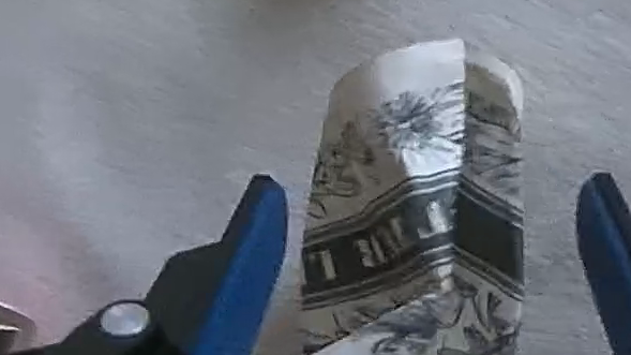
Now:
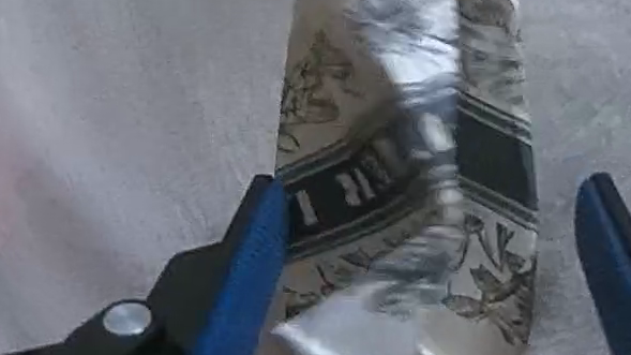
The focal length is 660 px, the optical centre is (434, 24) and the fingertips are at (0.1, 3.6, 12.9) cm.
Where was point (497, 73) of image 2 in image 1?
[498, 166]
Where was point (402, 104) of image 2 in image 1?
[412, 192]
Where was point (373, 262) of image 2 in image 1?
[379, 316]
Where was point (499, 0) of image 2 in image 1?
[504, 105]
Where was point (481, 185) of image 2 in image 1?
[476, 257]
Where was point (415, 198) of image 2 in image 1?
[417, 268]
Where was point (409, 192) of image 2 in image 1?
[413, 263]
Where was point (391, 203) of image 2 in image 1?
[397, 269]
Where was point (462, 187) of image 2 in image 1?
[457, 261]
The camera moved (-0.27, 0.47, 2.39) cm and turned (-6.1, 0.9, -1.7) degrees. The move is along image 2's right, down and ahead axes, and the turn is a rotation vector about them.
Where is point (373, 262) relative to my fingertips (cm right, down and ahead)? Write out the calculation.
In image 1: (379, 316)
Lens distortion: too large to triangulate
Depth by eye ≈ 11.1 cm
Right of the camera ≈ -1.1 cm
Down from the camera ≈ 4.2 cm
Offset = (right, down, depth) − fingertips = (-1.1, 4.2, 11.1) − (0.1, 3.6, 12.9) = (-1.2, 0.6, -1.8) cm
Would closing now pinch that exact spot? yes
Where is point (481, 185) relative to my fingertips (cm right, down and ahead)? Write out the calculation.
In image 1: (476, 257)
Lens distortion: small
With the camera's turn undone = (476, 257) rotated by (6.1, -0.9, 1.7) degrees = (459, 181)
Shift in x = 459 − 481 = -22 px
Pixels from centre = 459 − 434 = 25 px
Depth = (focal length × move right − pixels from centre × move ahead) ÷ shift = (660 × (-0.27) − 25 × 2.39) ÷ (-22) = (-178.2 − 59.75) ÷ (-22) = -237.95 ÷ (-22) = 10.8 cm
Right of the camera = (x − centre x) × depth ÷ focal length = (481 − 434) × 10.8 ÷ 660 = 0.8 cm
Down from the camera = (y − centre y) × depth ÷ focal length = (185 − 24) × 10.8 ÷ 660 = 2.6 cm
Offset = (right, down, depth) − fingertips = (0.8, 2.6, 10.8) − (0.1, 3.6, 12.9) = (0.7, -1.0, -2.1) cm
Would closing now pinch that exact spot? maybe
